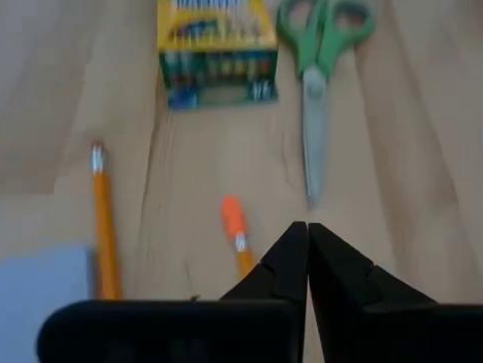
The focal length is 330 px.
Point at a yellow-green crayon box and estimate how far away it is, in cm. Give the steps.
Pixel: (215, 33)
Edges: (159, 54), (277, 54)
Span in pixels = 277 - 159 = 118 px
Real span ~ 7.0 cm
Distance = focal length * real span / span in pixels = 330 * 7.0 / 118 = 19.6 cm
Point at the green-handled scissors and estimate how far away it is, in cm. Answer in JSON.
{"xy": [316, 55], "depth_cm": 23.2}
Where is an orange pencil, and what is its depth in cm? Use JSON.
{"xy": [106, 238], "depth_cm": 15.9}
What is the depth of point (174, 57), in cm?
19.0
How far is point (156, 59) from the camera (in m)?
0.221
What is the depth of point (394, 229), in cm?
18.6
